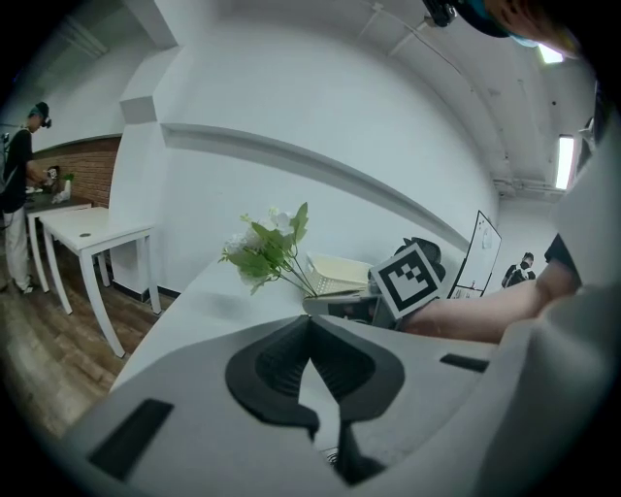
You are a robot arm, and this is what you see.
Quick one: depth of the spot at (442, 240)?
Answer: Looks like 63.9 in.
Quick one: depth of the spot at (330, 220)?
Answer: Looks like 47.2 in.
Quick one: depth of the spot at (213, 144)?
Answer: Looks like 33.1 in.
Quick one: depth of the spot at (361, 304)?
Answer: Looks like 6.7 in.
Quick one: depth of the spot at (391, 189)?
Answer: Looks like 45.4 in.
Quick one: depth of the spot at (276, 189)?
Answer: Looks like 41.0 in.
